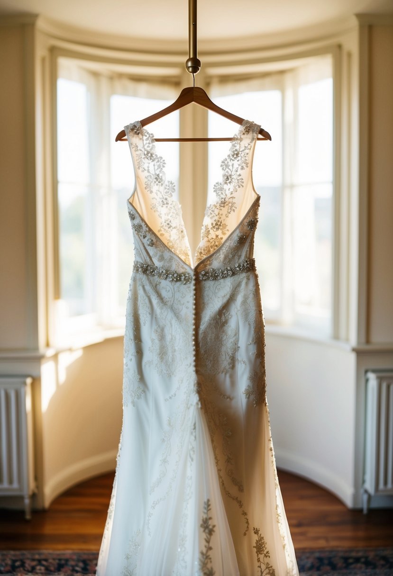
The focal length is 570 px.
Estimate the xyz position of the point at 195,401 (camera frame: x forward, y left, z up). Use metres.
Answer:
(1.84, 0.00, -0.37)

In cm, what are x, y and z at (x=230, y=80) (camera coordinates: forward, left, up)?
(358, -21, 130)

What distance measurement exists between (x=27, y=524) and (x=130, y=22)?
105 inches

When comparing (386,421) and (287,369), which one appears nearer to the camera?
(386,421)

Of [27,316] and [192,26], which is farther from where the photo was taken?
[27,316]

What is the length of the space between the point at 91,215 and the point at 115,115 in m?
0.63

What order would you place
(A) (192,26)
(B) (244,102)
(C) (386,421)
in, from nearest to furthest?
(A) (192,26) → (C) (386,421) → (B) (244,102)

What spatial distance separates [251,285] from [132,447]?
0.70m

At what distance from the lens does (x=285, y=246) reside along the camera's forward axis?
358 centimetres

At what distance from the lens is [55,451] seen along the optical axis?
10.6 feet

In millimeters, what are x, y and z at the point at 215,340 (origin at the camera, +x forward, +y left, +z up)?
(1961, -67, -182)

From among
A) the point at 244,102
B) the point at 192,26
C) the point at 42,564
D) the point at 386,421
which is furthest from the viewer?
the point at 244,102

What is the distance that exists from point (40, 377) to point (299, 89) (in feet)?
7.35

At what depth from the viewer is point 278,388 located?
143 inches

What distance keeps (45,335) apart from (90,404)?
615 mm

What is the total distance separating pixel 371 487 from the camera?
118 inches

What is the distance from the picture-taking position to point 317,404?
342 centimetres

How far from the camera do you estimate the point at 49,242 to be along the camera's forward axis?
3127mm

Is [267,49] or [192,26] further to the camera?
[267,49]

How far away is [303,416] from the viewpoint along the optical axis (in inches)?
139

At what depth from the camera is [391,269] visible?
3055 mm

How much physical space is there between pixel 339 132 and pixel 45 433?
2.30 metres

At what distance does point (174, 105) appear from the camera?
1.98 m
